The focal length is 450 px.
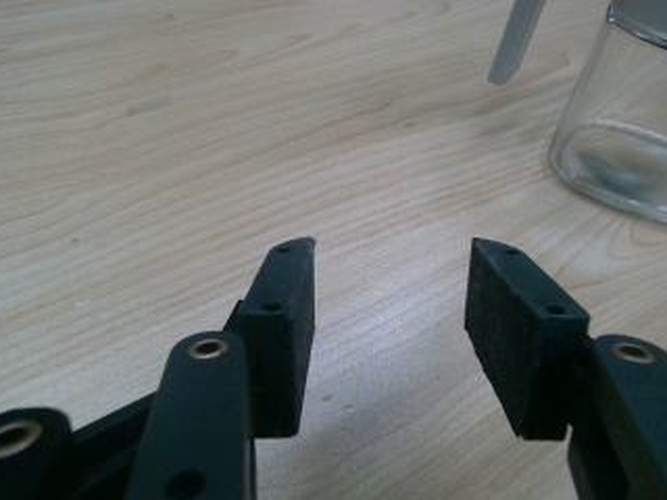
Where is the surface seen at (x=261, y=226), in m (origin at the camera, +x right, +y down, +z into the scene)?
(-0.037, -0.012, 0.235)

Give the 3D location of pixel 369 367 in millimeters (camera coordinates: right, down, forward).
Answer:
(15, 49, 187)

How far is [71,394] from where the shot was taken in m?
0.153

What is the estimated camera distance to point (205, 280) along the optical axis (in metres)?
0.208

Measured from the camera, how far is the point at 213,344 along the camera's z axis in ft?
0.237

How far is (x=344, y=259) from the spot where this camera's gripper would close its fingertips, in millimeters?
112

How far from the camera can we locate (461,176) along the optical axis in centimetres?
27.0

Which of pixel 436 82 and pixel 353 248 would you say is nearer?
pixel 353 248

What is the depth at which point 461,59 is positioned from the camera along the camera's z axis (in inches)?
14.43

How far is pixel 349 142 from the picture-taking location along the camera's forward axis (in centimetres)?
28.7

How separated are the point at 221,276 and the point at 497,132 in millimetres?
206

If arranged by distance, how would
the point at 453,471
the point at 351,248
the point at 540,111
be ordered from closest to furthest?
the point at 453,471, the point at 351,248, the point at 540,111

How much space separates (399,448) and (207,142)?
0.206 metres

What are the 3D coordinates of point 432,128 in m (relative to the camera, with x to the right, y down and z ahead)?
(0.067, -0.082, 0.302)

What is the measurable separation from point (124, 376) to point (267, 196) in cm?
12.1

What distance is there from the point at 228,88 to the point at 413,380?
0.241 meters

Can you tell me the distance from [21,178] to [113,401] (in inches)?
5.30

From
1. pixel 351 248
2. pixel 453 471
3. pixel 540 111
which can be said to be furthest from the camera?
pixel 540 111

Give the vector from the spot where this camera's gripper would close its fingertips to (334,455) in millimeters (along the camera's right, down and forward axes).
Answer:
(-13, 67, 50)

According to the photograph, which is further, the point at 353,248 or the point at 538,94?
the point at 538,94

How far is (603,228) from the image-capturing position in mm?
246

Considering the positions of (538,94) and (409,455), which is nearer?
(409,455)

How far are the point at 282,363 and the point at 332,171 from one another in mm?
202

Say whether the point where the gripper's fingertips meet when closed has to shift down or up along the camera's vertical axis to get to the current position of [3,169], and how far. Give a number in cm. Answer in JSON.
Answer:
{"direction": "up", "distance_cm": 4.7}

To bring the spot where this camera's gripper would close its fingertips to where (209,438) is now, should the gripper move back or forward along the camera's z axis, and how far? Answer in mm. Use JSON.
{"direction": "back", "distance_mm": 60}

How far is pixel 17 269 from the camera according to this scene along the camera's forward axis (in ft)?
0.591

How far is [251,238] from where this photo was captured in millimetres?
229
